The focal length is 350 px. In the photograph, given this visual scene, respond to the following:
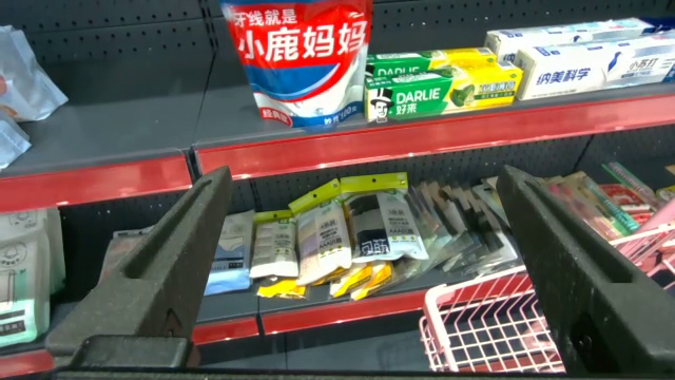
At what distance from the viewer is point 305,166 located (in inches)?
16.20

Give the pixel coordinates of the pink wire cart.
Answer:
(496, 327)

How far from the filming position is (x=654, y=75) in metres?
0.454

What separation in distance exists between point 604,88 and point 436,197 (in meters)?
0.438

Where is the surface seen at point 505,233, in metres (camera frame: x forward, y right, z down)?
(0.813, 0.401, 0.100)

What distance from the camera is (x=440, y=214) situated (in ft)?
2.689

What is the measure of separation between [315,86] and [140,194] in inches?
9.35

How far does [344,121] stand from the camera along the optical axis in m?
0.412

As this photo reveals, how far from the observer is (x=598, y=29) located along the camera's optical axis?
0.478 m

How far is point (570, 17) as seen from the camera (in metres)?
0.666

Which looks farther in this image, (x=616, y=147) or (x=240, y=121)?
(x=616, y=147)

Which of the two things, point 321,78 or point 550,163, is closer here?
point 321,78

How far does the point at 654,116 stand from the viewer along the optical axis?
0.460 metres

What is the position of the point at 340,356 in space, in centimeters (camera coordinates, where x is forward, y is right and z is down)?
(100.1, 1.6, 47.5)

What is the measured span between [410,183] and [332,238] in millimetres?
278

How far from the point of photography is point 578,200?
933 millimetres

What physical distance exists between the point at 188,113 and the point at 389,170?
1.730 ft

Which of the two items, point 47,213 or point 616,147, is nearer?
point 47,213
